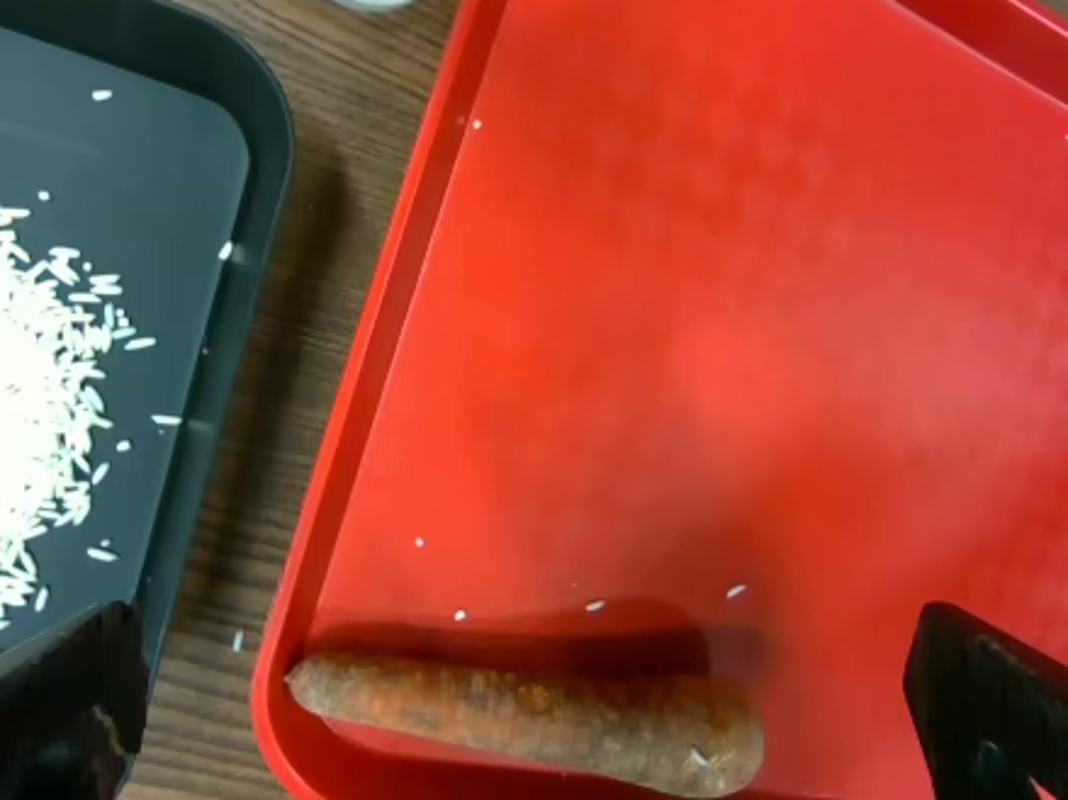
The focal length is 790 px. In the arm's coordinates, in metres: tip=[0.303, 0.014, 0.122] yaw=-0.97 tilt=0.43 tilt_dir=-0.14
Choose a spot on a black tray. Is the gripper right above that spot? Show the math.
Black tray: at (159, 164)
Where the gripper would land: (385, 418)
Gap right in the picture ≈ -0.054 m
Gap up in the picture ≈ 0.068 m
Picture right, in the arm's axes = (cos(yaw), sin(yaw)) = (cos(-0.97), sin(-0.97)) = (0.565, -0.825)
Picture up, in the arm's axes = (-sin(yaw), cos(yaw)) = (0.825, 0.565)
Move = gap right × picture right + gap up × picture up = -0.054 × (0.565, -0.825) + 0.068 × (0.825, 0.565) = (0.026, 0.083) m
New position = tip + move = (0.303, 0.014) + (0.026, 0.083) = (0.329, 0.097) m
Distance to move = √(0.026² + 0.083²) = 0.087 m
Lined up (within 0.02 m)? 0.087 ≥ 0.02, so no
